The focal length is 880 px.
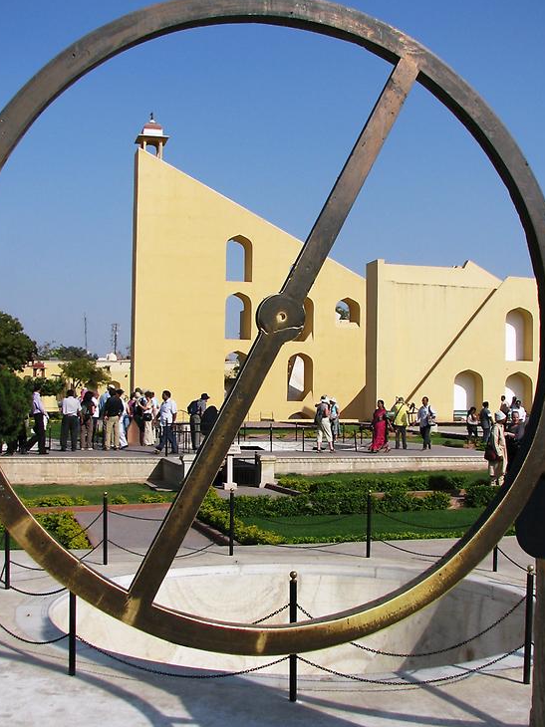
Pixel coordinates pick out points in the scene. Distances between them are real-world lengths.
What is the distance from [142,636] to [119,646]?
0.70 feet

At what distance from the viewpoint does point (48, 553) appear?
2.75 meters

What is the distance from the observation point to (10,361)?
131 ft

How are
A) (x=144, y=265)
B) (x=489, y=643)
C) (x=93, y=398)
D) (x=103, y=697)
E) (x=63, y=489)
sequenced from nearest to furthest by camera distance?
(x=103, y=697) → (x=489, y=643) → (x=63, y=489) → (x=93, y=398) → (x=144, y=265)

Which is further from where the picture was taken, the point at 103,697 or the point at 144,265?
the point at 144,265

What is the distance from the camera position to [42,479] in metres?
13.0

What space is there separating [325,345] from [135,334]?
586cm

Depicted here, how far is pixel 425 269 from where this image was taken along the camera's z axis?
1011 inches

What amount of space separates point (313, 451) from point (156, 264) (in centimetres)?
929

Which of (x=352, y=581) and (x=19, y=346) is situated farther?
(x=19, y=346)

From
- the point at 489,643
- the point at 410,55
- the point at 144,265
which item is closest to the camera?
the point at 410,55

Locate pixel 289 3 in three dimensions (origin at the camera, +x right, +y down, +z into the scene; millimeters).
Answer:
(56, -1191, 2908)

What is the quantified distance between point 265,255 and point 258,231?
2.27 feet

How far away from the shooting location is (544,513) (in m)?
3.64

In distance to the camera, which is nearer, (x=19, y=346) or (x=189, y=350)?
(x=189, y=350)

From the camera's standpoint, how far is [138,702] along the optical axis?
4.65m

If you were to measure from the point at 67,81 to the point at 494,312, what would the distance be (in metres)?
23.0

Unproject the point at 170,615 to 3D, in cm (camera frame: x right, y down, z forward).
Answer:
(-33, 82, 285)

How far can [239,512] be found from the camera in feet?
34.0

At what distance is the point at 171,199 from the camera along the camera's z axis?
23691 mm

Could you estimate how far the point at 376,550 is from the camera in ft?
27.8

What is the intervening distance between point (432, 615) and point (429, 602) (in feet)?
14.6

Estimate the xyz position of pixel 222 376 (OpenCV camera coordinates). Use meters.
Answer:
(-1.37, 0.37, 24.13)
